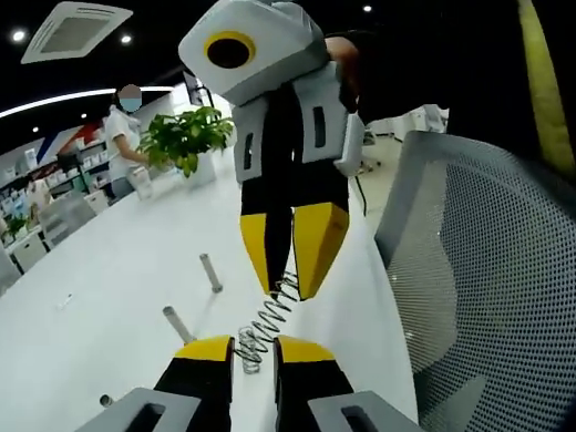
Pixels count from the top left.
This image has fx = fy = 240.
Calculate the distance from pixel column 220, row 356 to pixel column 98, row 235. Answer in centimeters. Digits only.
85.8
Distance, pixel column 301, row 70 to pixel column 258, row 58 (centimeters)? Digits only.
2.7
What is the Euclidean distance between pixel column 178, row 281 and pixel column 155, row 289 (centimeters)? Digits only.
4.2
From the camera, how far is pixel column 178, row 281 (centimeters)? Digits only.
32.7
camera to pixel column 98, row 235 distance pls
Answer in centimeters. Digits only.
63.9
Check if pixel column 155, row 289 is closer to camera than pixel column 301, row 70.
no
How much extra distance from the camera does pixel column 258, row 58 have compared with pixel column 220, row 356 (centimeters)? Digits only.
2.8
